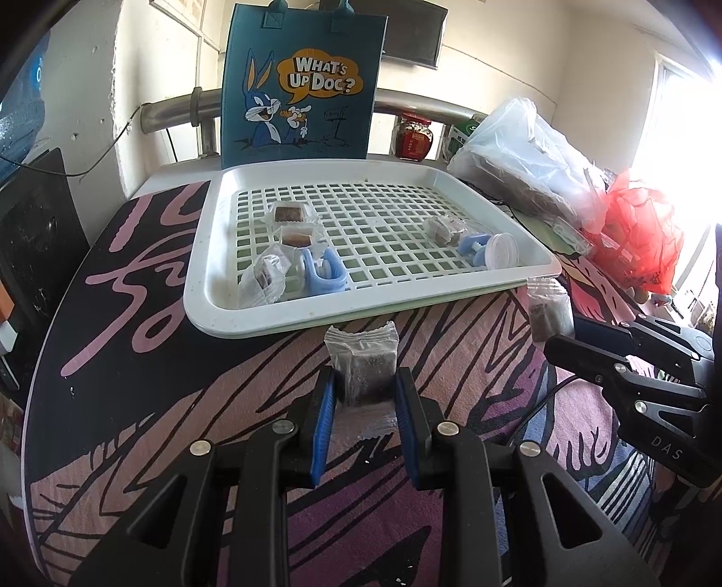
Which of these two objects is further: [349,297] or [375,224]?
[375,224]

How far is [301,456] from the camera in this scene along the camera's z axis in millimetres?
71

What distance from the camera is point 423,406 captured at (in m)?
0.091

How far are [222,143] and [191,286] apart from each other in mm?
350

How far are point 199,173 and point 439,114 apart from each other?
521mm

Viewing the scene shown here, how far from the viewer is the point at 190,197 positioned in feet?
0.924

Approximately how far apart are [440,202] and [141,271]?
0.342m

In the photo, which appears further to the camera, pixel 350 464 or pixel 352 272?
pixel 352 272

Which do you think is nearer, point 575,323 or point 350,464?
point 350,464

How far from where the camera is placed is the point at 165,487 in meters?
0.046

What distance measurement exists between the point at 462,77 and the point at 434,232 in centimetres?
188.3

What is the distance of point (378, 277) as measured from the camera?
201mm

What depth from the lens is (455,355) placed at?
17.4cm

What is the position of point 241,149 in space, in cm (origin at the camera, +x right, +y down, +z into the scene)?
(-19.7, -25.0, 37.2)

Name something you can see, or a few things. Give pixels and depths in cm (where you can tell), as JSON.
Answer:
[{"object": "white slotted tray", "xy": [225, 316], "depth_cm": 12.5}, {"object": "red bag", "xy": [640, 230]}, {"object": "small lidded cup", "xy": [500, 250], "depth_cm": 21.9}, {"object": "clear snack packet", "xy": [363, 361]}]

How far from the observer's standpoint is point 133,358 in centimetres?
13.0

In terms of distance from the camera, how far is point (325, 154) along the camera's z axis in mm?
429

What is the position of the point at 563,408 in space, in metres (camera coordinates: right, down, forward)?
(0.142, 0.075, 0.148)
